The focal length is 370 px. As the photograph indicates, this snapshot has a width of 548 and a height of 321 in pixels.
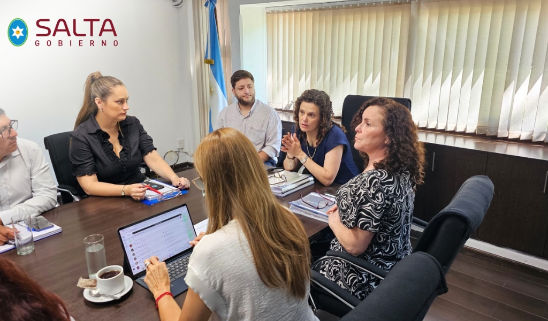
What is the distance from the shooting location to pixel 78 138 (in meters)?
2.13

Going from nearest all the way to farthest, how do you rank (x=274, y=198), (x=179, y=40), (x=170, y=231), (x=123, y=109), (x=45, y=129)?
(x=274, y=198) → (x=170, y=231) → (x=123, y=109) → (x=45, y=129) → (x=179, y=40)

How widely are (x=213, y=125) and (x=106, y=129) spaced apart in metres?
2.24

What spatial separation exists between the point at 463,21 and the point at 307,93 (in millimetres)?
1600

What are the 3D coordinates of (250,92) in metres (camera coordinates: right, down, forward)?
(-0.19, -0.56, 3.06)

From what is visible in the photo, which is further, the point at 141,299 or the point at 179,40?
the point at 179,40

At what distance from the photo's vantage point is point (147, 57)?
4270 mm

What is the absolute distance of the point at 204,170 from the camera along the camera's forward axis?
103cm

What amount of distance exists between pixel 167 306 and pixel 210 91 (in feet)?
11.6

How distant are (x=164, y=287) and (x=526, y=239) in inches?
100

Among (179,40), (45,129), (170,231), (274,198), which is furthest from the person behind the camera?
(179,40)

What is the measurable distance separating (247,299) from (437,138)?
8.70 feet

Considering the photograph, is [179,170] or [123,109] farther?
[179,170]

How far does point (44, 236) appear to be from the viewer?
5.08 ft

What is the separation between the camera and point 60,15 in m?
3.52

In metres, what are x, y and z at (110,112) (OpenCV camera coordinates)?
(-0.98, -0.29, 2.20)

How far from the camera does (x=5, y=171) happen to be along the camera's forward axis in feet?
5.87

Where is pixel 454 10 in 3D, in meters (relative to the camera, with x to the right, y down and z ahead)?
(1.49, -1.24, 3.04)

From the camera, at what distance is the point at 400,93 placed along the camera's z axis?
11.4 feet

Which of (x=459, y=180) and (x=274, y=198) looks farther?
(x=459, y=180)

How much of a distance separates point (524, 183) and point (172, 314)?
2.48 m

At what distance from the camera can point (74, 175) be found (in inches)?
87.0

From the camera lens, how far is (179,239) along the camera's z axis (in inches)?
55.5
